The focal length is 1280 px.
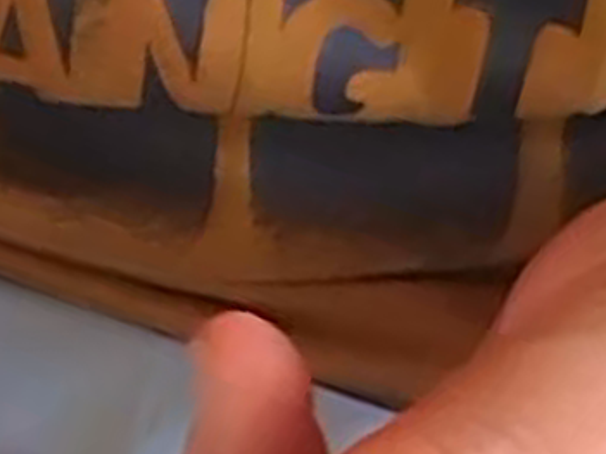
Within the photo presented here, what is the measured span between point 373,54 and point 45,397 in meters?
0.090

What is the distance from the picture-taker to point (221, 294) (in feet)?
0.797

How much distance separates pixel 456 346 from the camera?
23.1 cm

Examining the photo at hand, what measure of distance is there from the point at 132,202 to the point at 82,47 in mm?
42

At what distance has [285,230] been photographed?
0.771 feet

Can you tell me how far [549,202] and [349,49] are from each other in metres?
0.053

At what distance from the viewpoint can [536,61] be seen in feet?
0.691

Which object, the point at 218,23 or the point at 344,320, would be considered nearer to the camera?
the point at 218,23

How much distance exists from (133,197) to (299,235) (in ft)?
0.106

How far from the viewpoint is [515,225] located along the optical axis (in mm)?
241

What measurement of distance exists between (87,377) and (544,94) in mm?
100

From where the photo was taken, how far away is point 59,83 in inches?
8.29

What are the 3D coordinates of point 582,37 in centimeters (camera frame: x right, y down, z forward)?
(4.3, -2.9, 20.6)

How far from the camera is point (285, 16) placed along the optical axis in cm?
20.9

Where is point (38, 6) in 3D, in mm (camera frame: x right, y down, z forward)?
(-42, -35, 202)

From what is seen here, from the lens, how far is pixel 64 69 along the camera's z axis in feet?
0.684

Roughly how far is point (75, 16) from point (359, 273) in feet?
0.236

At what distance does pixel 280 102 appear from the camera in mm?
214

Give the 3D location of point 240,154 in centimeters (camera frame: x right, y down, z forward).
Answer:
(-1.1, -1.3, 23.1)
